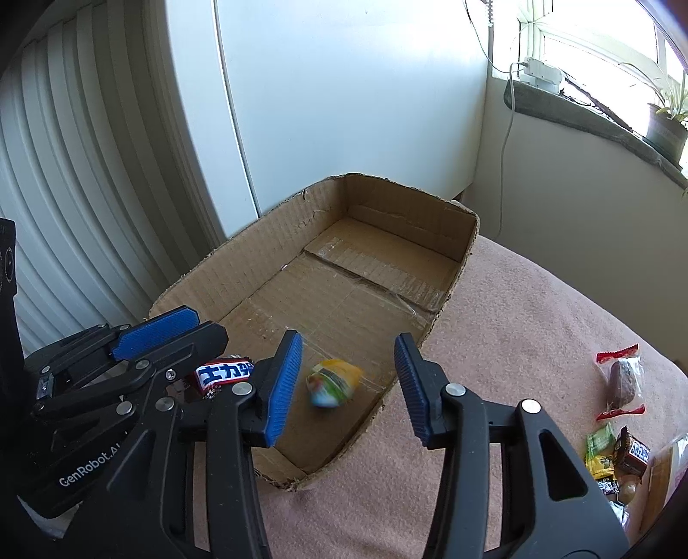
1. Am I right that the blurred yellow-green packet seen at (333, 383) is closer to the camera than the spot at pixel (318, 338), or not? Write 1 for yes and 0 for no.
1
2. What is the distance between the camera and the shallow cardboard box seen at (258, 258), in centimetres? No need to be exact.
~24 centimetres
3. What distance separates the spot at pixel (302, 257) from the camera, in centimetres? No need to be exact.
~28 centimetres
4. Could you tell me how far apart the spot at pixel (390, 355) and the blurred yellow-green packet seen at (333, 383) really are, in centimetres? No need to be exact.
~6 centimetres
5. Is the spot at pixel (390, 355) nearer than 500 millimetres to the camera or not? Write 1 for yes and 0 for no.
1
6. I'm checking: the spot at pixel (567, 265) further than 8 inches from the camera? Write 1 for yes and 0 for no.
1
